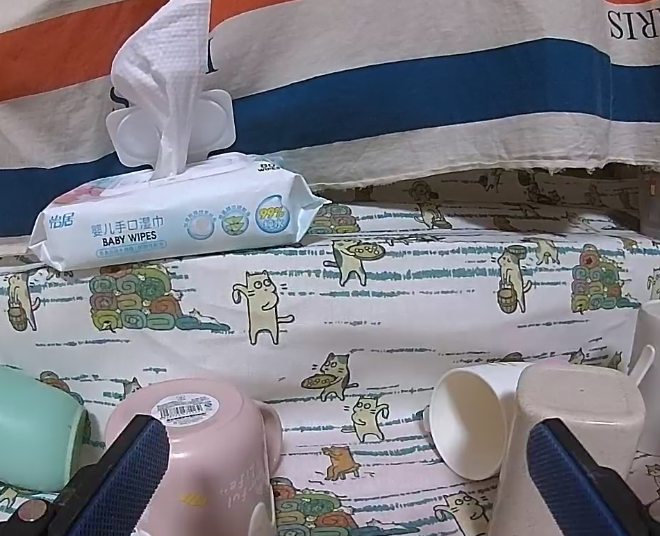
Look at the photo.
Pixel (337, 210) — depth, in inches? Approx. 16.1 in
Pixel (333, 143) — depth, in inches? Approx. 14.6 in
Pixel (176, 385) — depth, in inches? Approx. 8.5 in
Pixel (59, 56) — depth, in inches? Approx. 10.7 in
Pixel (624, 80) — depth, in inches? Approx. 13.6 in
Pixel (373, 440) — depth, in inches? Approx. 12.3 in
